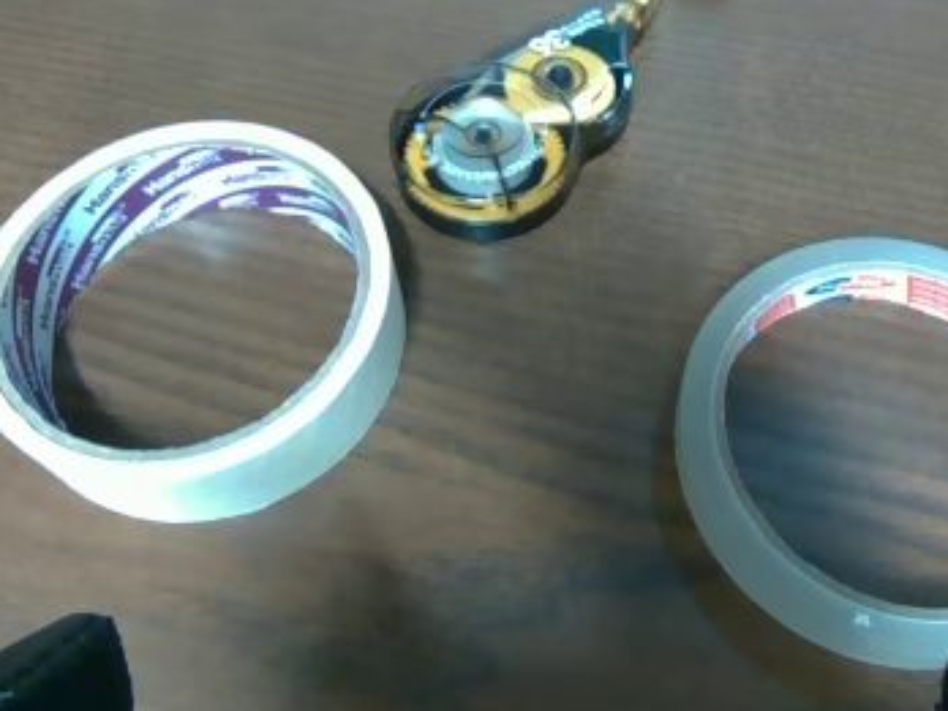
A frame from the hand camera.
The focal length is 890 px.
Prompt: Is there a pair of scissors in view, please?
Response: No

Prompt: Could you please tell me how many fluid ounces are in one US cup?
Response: There are 8 US fluid ounces in one US cup.

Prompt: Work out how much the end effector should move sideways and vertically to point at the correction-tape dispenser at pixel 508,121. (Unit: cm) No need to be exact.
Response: About 0 cm left and 3 cm up.

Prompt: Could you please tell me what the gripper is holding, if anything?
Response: Nothing

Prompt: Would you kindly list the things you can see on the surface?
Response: Two rolls of tape and a correction-tape dispenser

